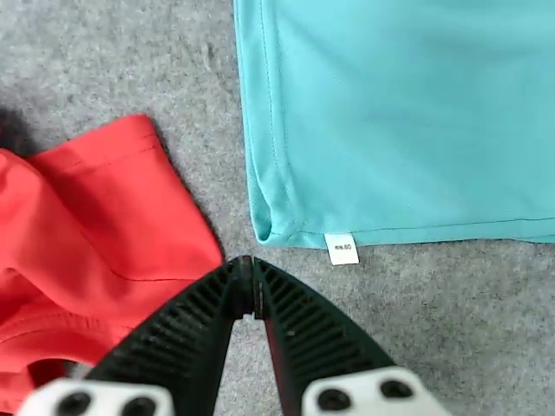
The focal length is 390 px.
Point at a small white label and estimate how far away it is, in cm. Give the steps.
Location: (344, 248)
Edge pixels: (338, 234), (345, 264)
Span in pixels = sqrt((345 - 338)^2 + (264 - 234)^2) = 31 px
Physical span: about 1.7 cm
Distance = focal length * physical span / span in pixels = 390 * 1.7 / 31 = 21.4 cm
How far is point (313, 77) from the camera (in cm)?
20.6
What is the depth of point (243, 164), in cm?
21.3
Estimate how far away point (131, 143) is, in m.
0.20
